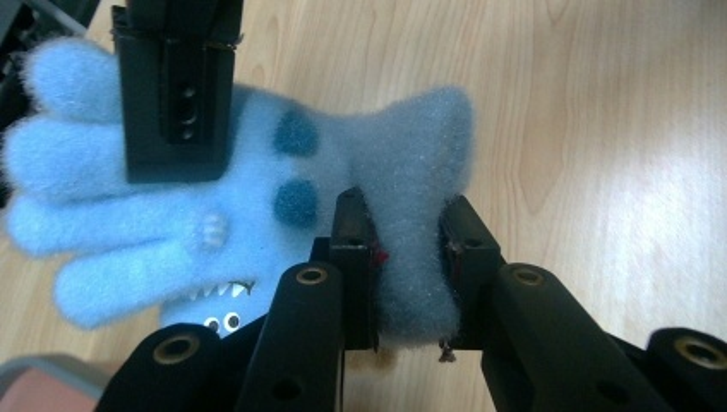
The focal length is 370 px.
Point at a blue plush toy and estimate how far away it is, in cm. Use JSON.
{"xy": [191, 248], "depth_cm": 10.3}
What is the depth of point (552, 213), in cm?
20.7
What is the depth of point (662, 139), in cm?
20.0
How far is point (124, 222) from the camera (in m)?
0.099
